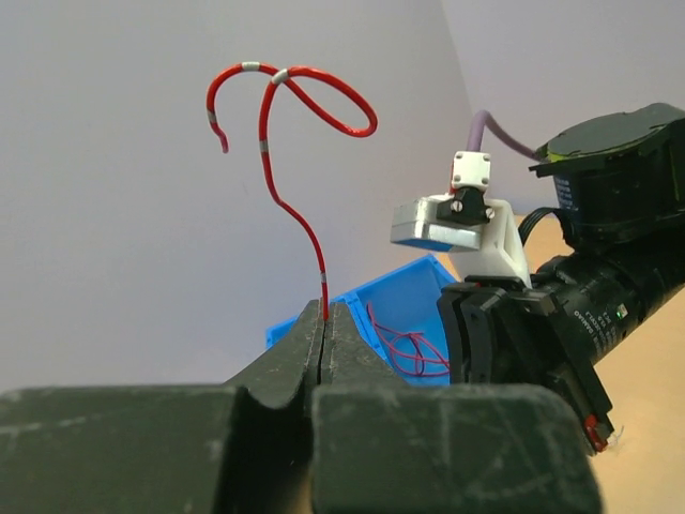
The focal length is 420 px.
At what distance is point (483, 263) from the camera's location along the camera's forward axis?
0.235m

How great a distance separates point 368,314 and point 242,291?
21.5 cm

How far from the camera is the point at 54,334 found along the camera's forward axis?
22.25 inches

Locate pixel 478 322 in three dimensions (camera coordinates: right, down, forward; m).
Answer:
(0.071, 0.032, 0.222)

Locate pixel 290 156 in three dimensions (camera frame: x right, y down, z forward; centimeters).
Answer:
(-9.2, -17.8, 70.4)

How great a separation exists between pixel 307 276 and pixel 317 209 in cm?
12.4

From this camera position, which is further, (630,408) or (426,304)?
(426,304)

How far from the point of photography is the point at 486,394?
0.111 feet

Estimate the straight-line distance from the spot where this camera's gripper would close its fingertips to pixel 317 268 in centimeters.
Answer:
62.7

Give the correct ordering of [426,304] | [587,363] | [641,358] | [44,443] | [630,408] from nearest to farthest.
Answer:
1. [44,443]
2. [587,363]
3. [630,408]
4. [641,358]
5. [426,304]

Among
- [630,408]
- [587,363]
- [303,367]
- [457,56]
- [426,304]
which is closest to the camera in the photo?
[303,367]

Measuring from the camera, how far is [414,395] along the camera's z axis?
3.4 centimetres

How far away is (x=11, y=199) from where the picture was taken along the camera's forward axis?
51.2 centimetres

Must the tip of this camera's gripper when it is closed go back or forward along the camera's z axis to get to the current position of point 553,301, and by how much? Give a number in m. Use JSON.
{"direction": "forward", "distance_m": 0.059}

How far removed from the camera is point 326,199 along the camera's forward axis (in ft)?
2.491

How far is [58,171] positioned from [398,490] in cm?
64.1

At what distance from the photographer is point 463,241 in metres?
0.224

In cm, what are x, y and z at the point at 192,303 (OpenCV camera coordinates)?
(-24.3, 6.4, 66.1)

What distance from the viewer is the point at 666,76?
1.993ft

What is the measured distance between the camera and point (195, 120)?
612 mm

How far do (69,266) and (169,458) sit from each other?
0.640m

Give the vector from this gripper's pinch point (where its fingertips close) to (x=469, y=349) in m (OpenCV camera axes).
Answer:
(0.078, 0.034, 0.093)

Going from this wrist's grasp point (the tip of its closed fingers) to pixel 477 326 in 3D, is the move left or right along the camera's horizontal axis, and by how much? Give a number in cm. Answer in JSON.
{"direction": "right", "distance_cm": 7.7}

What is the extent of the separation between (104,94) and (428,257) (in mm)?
521

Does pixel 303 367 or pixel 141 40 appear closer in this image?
pixel 303 367

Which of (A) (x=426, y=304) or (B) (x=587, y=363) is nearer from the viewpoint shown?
(B) (x=587, y=363)

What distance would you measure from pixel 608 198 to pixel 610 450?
0.333 m
